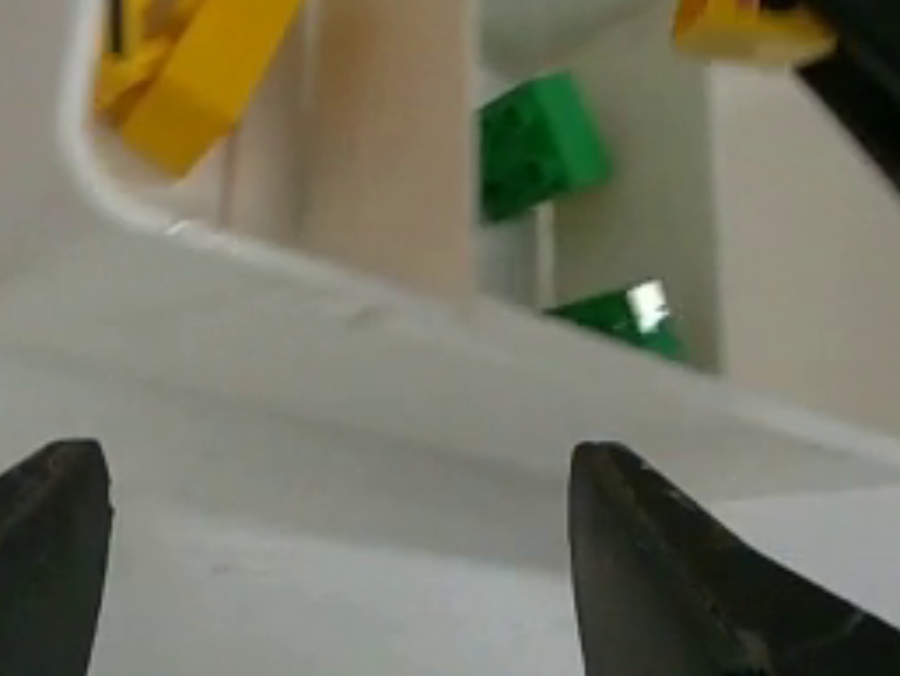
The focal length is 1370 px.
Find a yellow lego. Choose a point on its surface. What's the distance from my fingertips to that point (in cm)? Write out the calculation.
Where the fingertips would meet: at (356, 474), depth ≈ 14.9 cm
Yellow lego: at (229, 22), depth ≈ 30.4 cm
Ahead = object depth - fingertip depth = 30.4 - 14.9 = 15.5 cm
Right of the fingertips ≈ -3.4 cm
Down from the fingertips ≈ -8.3 cm
Straight-line distance = √(ahead² + right² + down²) = √(15.5² + (-3.4)² + (-8.3)²) = 17.9 cm
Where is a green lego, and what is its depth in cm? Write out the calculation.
Position in the image: (537, 138)
Opposite edges: (508, 92), (549, 196)
Size in pixels = √((549 - 508)² + (196 - 92)²) = 112 px
Real size ≈ 3.0 cm
Distance from the camera = focal length · real size / size in pixels = 1370 · 3.0 / 112 = 36.7 cm
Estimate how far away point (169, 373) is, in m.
0.296
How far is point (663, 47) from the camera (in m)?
0.377
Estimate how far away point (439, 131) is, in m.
0.302
